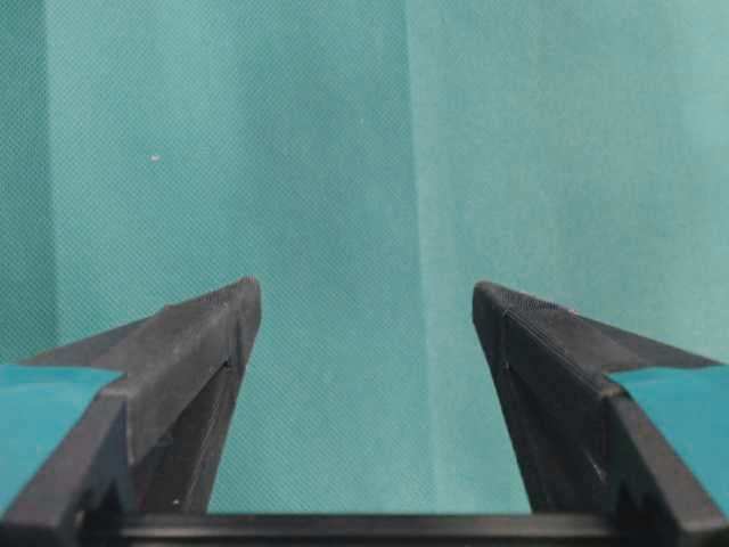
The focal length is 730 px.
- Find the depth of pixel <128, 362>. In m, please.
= 0.103
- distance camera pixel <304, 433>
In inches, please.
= 9.3
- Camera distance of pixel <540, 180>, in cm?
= 24.7
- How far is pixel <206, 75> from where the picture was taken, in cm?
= 24.2
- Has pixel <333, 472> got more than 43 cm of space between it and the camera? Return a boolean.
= false
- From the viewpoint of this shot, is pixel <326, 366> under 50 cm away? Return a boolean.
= true
